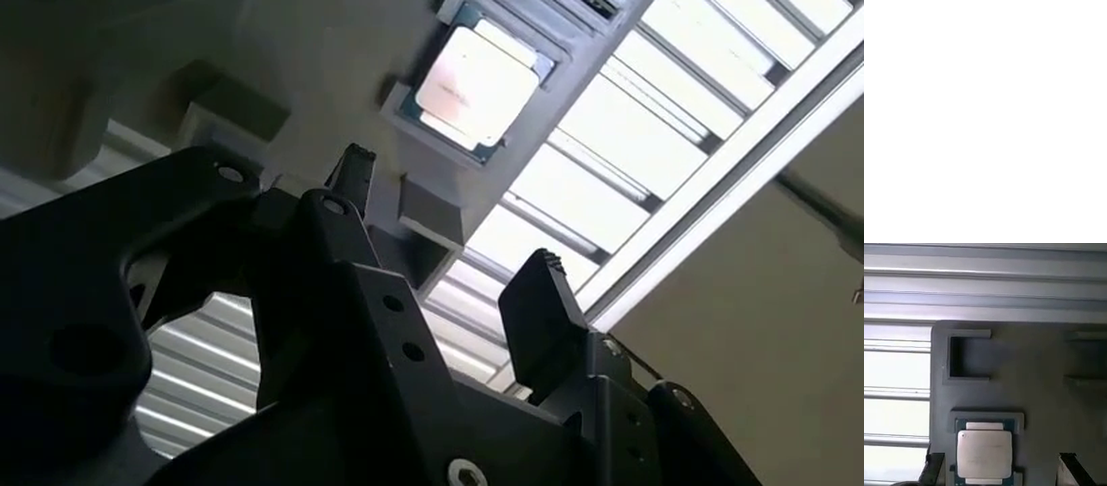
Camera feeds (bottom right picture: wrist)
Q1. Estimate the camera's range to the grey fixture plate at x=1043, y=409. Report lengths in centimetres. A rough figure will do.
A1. Roughly 27 centimetres.

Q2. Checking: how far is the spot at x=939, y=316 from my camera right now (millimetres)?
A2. Roughly 269 millimetres.

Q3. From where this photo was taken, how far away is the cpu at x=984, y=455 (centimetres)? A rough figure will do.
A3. Roughly 25 centimetres.

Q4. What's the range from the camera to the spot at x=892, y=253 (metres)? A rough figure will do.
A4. Roughly 0.27 metres.

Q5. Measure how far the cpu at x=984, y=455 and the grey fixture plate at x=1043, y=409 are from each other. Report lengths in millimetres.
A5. Roughly 60 millimetres.

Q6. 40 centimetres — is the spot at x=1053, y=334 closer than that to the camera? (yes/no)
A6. Yes.

